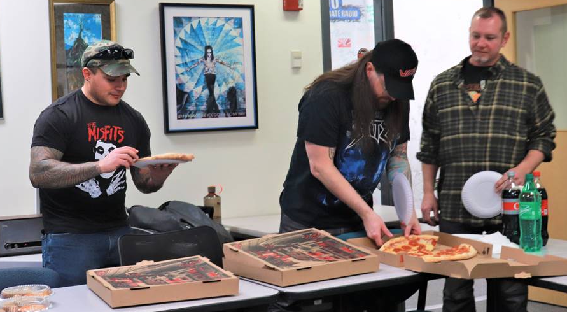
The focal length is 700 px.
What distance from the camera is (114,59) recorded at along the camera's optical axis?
2.91 metres

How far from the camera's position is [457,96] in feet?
10.8

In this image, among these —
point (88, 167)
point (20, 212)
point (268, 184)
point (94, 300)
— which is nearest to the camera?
point (94, 300)

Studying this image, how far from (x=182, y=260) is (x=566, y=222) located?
329 centimetres

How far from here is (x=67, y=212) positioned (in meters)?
2.89

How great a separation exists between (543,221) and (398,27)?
271 cm

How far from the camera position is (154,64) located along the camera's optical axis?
13.6 ft

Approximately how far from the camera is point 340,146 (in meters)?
2.75

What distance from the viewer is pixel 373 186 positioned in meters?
2.88

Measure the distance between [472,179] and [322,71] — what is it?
1.84 m

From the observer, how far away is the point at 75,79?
3.91 meters

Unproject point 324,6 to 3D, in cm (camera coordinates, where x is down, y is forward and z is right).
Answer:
(-99, 465, 27)

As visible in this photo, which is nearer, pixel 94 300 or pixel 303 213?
pixel 94 300

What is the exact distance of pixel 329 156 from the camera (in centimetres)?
268

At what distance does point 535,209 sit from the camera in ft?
8.49

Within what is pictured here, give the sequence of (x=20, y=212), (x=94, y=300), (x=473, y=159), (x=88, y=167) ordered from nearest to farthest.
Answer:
(x=94, y=300), (x=88, y=167), (x=473, y=159), (x=20, y=212)

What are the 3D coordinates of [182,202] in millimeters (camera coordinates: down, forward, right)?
(259, 3943, -565)

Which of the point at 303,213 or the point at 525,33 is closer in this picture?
the point at 303,213

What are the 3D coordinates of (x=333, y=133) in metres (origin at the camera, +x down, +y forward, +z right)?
(-0.09, 2.67, 0.19)

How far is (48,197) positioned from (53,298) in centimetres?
79

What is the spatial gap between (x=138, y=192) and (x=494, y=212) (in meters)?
2.06

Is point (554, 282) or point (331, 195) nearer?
point (554, 282)

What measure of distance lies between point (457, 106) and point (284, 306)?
56.4 inches
